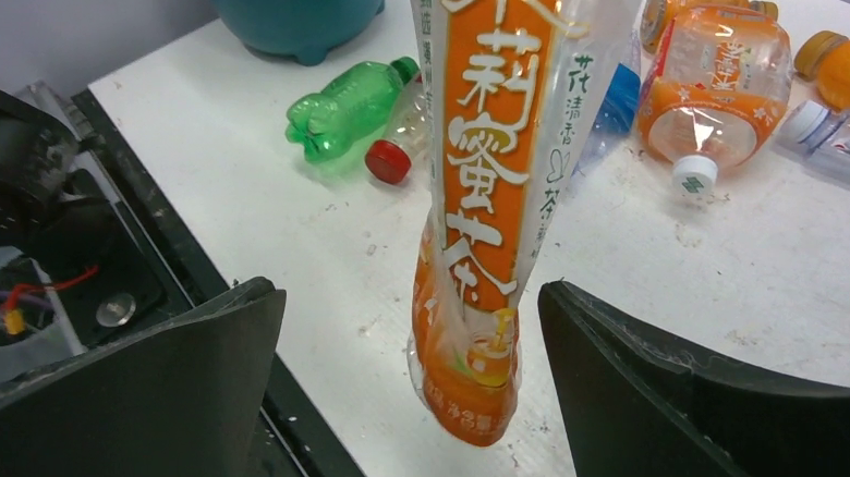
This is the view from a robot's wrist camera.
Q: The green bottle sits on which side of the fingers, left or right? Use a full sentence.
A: For alignment with the green bottle, the direction of travel is left.
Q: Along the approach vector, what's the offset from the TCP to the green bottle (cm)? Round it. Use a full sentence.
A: The remaining forward travel before the fingers are even with the green bottle is 26 cm.
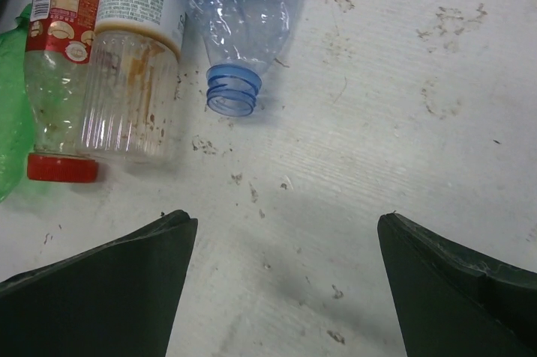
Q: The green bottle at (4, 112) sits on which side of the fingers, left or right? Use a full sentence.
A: For alignment with the green bottle at (4, 112), the direction of travel is left.
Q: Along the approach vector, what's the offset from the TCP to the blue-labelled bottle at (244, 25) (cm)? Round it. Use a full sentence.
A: The remaining forward travel before the fingers are even with the blue-labelled bottle at (244, 25) is 11 cm.
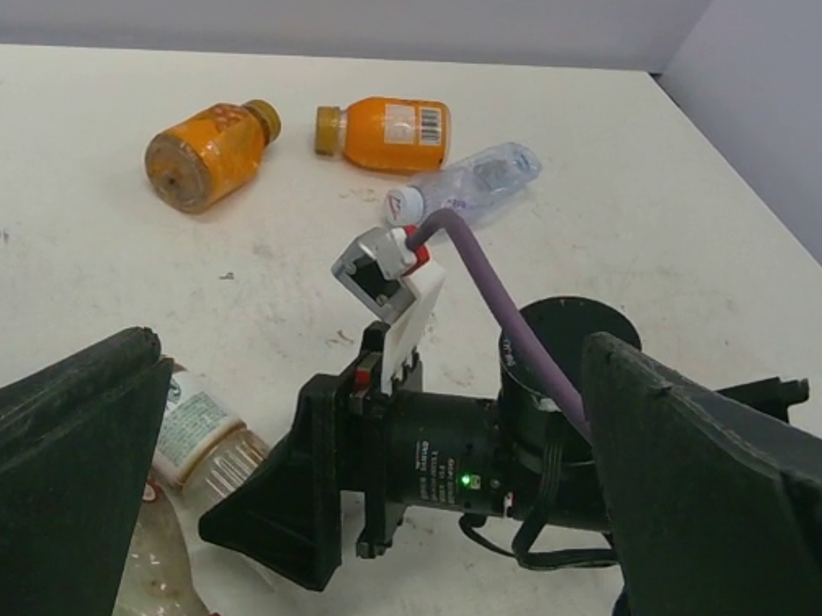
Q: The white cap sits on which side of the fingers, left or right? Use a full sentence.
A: For alignment with the white cap, the direction of travel is right.
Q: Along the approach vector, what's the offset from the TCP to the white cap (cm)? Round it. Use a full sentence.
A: The remaining forward travel before the fingers are even with the white cap is 32 cm.
